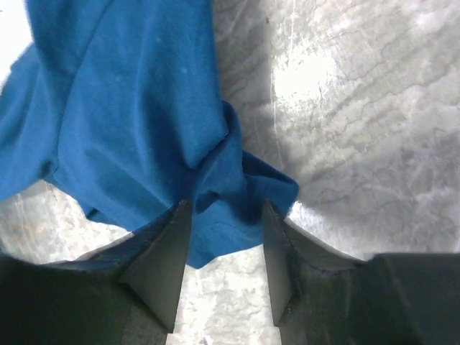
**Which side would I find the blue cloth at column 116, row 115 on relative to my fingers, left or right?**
Left.

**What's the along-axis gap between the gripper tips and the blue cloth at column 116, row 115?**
4.5 cm.

